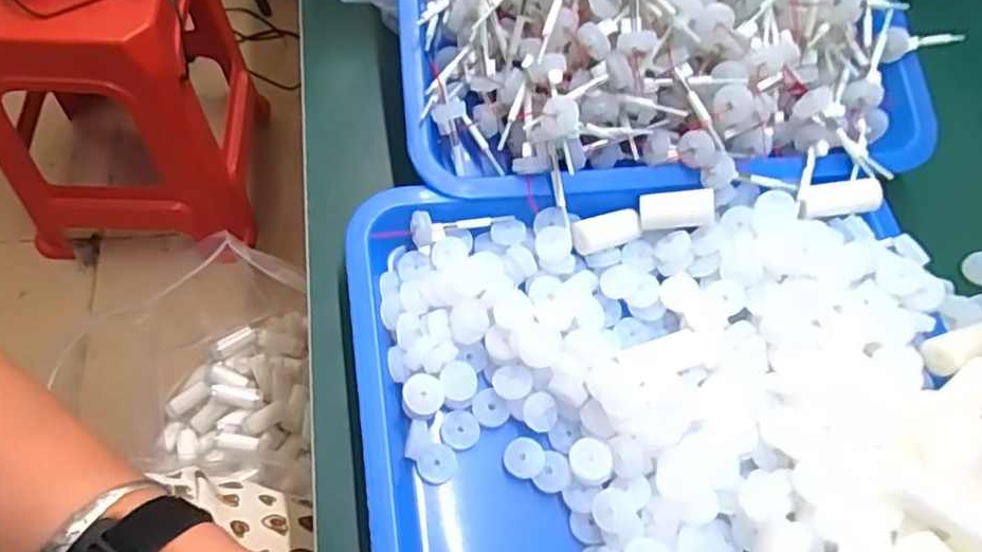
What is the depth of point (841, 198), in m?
0.381
